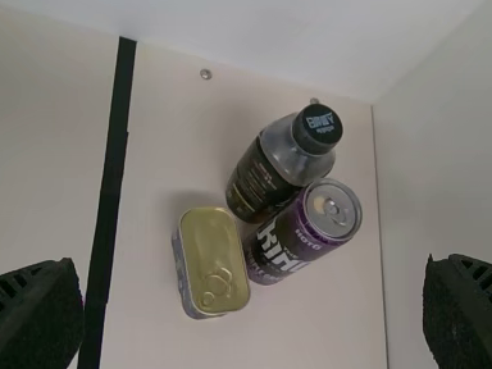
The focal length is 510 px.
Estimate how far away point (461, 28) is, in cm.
52.5
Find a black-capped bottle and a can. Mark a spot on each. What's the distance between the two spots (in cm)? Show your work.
Black-capped bottle: at (290, 155), depth: about 42.8 cm
Can: at (323, 217), depth: about 40.3 cm
Offset in the image plane: about 6.0 cm
Depth offset = 42.8 - 40.3 = 2.5 cm
Straight-line distance = sqrt(offset in the image plane^2 + depth offset^2) = sqrt(6.0^2 + 2.5^2) = 6.5 cm
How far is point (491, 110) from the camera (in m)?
0.471
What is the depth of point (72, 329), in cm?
10.1
